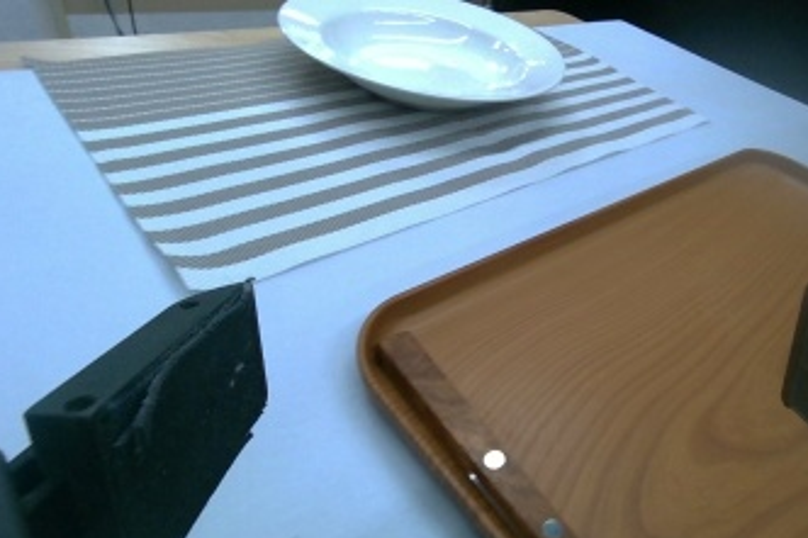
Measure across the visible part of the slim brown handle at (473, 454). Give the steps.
Real size ≈ 1.3 cm
Opposite edges: (462, 464), (495, 438)
Size in pixels = √((495 - 462)² + (464 - 438)²) = 42 px
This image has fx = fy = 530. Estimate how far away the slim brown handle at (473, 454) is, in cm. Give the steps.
Distance = focal length × real size / size in pixels = 530 × 1.3 / 42 = 16.4 cm
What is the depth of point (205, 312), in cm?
7.7
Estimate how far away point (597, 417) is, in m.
0.202
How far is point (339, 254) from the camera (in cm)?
24.8
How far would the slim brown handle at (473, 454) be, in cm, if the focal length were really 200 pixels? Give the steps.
Distance = focal length × real size / size in pixels = 200 × 1.3 / 42 = 6.2 cm
